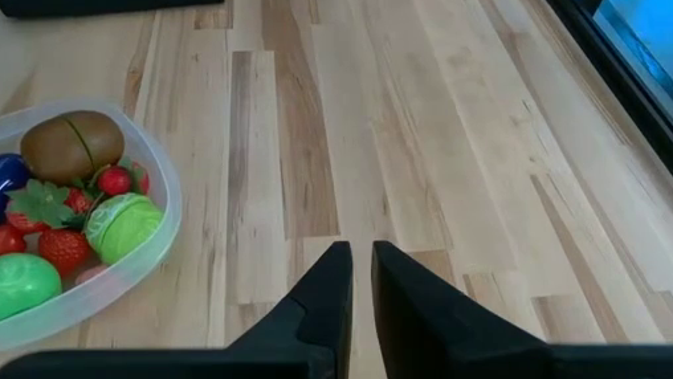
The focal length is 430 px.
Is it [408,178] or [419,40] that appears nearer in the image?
[408,178]

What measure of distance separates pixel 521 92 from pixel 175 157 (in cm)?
35.7

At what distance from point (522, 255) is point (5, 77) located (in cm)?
50.3

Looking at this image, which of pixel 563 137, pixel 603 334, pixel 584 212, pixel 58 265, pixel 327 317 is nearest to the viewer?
pixel 327 317

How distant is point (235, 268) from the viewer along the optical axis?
1.029ft

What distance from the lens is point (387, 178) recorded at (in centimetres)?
37.5

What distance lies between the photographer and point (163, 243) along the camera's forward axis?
274 millimetres

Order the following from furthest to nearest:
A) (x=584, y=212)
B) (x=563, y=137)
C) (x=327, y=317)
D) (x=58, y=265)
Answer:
(x=563, y=137) > (x=584, y=212) > (x=58, y=265) > (x=327, y=317)

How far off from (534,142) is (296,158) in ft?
0.755

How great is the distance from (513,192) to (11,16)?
545 millimetres

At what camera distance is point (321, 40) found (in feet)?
1.581

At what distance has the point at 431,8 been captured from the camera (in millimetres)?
540

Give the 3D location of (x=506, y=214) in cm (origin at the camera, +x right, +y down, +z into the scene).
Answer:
(14.3, 2.1, 36.3)

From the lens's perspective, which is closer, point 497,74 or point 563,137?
point 563,137

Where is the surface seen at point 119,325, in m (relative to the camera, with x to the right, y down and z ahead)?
(-0.145, 0.091, 0.282)

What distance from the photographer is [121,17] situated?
1.568 feet

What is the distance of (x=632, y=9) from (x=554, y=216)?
105.71 inches

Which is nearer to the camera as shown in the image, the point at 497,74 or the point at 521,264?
the point at 521,264

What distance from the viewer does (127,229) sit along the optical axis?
27.1 cm

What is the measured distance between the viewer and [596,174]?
15.71 inches

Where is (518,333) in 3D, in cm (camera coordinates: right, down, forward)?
(2.6, 2.1, 6.2)

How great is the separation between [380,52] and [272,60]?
122 millimetres

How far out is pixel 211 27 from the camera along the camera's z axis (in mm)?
480
